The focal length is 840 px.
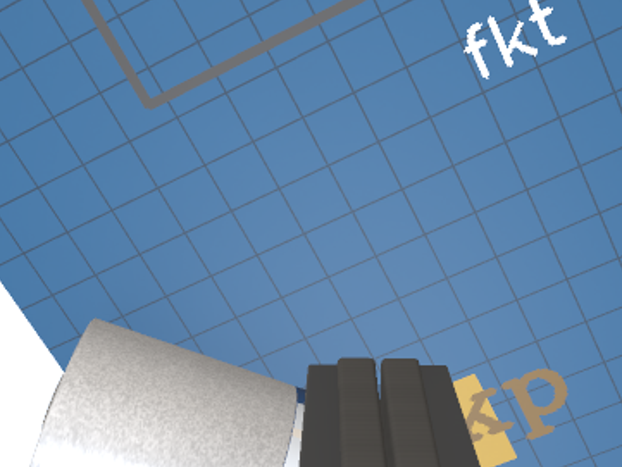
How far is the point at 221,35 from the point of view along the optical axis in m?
0.14

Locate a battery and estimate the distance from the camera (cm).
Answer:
(173, 447), 14.1 cm

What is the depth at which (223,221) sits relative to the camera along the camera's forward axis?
15.7 centimetres

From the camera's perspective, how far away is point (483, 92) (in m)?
0.15

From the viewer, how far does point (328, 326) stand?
166 mm

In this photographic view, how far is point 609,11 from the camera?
0.14 metres
